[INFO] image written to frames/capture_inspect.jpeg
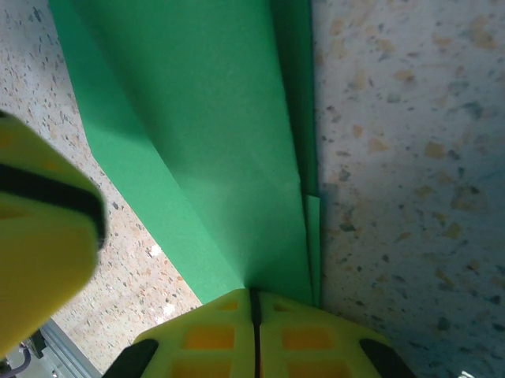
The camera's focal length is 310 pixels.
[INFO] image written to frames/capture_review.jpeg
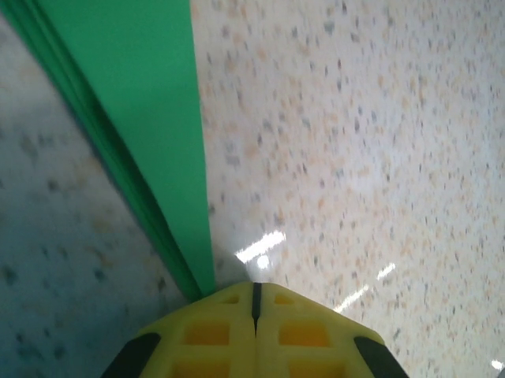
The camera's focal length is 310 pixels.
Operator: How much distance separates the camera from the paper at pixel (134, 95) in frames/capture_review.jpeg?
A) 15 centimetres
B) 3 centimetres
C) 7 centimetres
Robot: C
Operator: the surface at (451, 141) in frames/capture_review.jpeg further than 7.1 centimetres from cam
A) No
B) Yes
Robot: B
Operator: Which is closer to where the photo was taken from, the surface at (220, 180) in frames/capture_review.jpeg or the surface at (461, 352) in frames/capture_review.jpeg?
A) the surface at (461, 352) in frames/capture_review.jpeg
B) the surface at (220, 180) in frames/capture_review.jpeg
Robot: B
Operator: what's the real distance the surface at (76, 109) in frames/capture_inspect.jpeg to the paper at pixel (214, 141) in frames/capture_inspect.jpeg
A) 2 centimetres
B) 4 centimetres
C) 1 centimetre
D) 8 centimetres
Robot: D
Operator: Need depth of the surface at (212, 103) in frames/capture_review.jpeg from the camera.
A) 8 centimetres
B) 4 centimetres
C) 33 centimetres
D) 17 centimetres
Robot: A
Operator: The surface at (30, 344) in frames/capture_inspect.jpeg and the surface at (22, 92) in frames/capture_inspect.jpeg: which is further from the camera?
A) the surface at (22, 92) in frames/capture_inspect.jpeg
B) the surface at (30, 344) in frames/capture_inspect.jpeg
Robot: B
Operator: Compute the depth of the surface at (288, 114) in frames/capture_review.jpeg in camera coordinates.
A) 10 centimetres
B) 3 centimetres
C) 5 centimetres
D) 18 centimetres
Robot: A
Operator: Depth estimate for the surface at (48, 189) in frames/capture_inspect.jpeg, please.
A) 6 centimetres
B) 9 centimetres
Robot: A
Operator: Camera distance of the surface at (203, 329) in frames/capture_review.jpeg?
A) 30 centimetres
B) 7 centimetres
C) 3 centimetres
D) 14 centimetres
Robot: B
